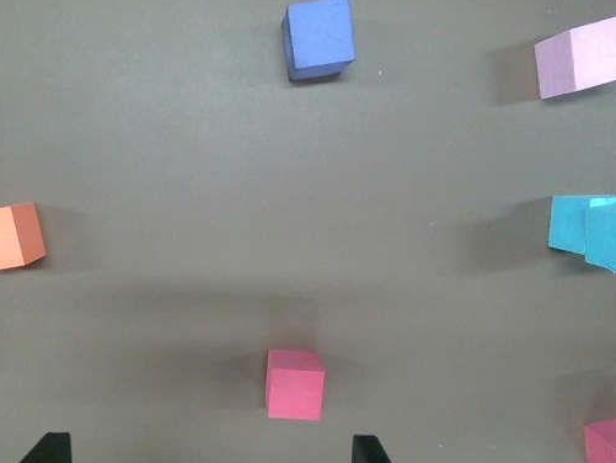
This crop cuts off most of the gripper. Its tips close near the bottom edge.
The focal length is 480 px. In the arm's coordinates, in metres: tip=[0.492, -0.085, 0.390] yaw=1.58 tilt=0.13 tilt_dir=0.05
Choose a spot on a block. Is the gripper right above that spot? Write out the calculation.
Block: at (315, 26)
Going straight down, the gripper lands at: (232, 243)
Gap right in the image ≈ 0.085 m
Gap up in the image ≈ 0.217 m
Image right, in the arm's axes = (cos(yaw), sin(yaw)) = (cos(1.58), sin(1.58)) = (-0.009, 1.000)
Image up, in the arm's axes = (-sin(yaw), cos(yaw)) = (-1.000, -0.009)
Move = gap right · image right + gap up · image up = 0.085 · (-0.009, 1.000) + 0.217 · (-1.000, -0.009) = (-0.218, 0.083) m
Target = tip + move = (0.492, -0.085) + (-0.218, 0.083) = (0.274, -0.002) m
Length of the move = √((-0.218)² + 0.083²) = 0.233 m
Lined up (within 0.02 m)? 0.233 ≥ 0.02, so no
